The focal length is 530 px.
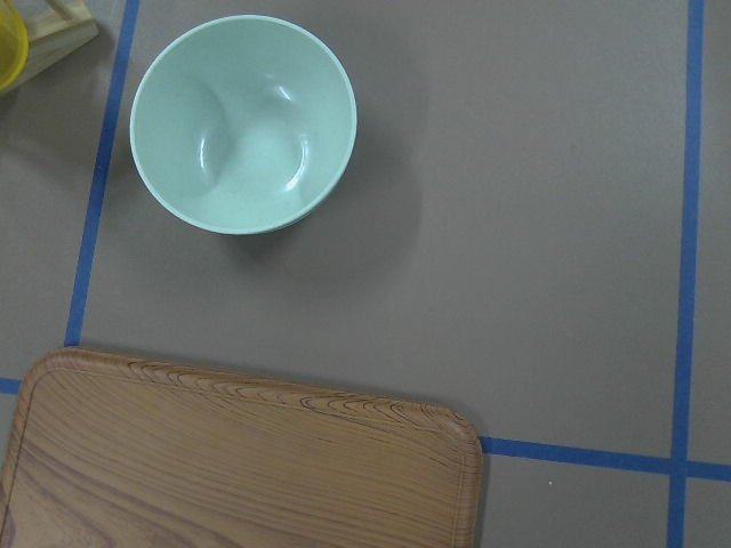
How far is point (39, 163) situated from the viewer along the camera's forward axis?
0.377 metres

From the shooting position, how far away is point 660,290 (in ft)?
1.127

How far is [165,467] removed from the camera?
334 millimetres

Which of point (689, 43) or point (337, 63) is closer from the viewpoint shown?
point (337, 63)

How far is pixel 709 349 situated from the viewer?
33.7 cm

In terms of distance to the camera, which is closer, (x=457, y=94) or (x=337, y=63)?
(x=337, y=63)

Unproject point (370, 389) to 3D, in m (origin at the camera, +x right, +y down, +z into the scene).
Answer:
(0.003, 0.073, 0.343)

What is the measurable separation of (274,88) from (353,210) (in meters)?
0.097

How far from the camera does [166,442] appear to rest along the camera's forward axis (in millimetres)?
336

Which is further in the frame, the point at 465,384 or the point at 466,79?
the point at 466,79

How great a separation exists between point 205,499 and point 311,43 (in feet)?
0.941

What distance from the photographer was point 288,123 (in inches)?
14.26

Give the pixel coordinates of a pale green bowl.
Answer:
(242, 122)

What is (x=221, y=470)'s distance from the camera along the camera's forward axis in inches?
13.06

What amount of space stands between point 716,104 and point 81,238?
445mm

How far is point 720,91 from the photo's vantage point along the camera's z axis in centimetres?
36.1

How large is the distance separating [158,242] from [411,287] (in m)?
0.176

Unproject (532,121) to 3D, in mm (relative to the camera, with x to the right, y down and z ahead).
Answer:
(114, -107, 364)
